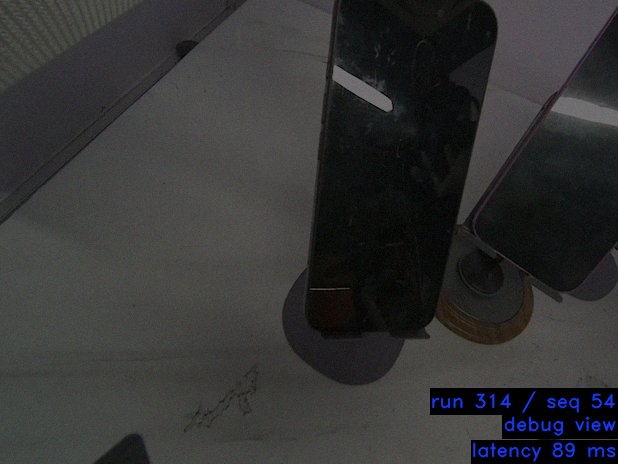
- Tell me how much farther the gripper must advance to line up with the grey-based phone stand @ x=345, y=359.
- 4.9 inches
